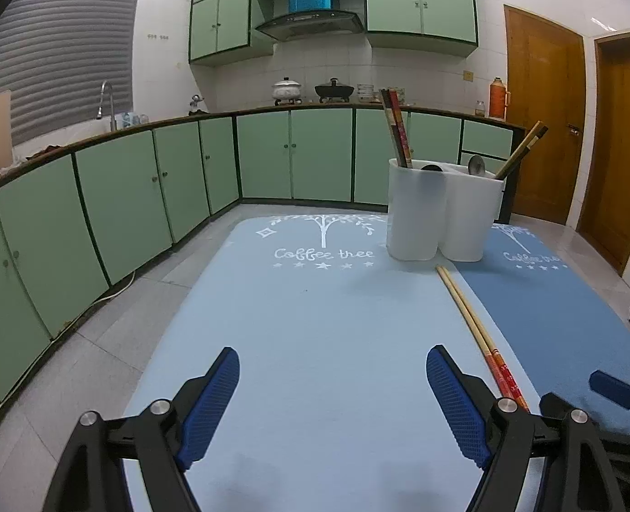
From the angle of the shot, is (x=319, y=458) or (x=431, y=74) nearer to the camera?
(x=319, y=458)

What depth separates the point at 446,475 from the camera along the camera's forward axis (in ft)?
0.39

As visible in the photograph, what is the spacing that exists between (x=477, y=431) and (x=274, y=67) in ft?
9.19

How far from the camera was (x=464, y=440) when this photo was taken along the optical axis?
0.216 ft

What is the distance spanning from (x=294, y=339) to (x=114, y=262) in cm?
134.5

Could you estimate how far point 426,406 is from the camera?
0.17m

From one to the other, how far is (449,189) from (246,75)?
8.885 feet

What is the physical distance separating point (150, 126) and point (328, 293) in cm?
147.2

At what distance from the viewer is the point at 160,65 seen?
161.1cm

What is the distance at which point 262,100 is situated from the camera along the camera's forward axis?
2.33 meters

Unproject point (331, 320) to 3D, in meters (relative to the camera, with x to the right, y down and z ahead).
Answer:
(0.015, 0.061, 0.259)

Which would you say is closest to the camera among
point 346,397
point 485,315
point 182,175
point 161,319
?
point 346,397

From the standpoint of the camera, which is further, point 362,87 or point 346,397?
point 362,87

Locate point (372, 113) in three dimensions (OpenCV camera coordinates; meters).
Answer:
(0.367, -0.966, 1.673)

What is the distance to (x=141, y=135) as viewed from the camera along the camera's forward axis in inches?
45.28

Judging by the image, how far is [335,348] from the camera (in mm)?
227

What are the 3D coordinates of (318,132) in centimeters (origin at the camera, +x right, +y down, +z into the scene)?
(1.8, -87.7, 184.9)

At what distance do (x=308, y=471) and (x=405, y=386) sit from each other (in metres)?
0.10

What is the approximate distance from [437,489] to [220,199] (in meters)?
2.13

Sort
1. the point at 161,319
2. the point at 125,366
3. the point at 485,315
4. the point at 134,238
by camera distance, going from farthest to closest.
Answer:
the point at 134,238 → the point at 161,319 → the point at 125,366 → the point at 485,315

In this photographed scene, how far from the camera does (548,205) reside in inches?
76.81

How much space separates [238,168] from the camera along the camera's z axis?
2154 mm

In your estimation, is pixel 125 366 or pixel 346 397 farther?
pixel 125 366
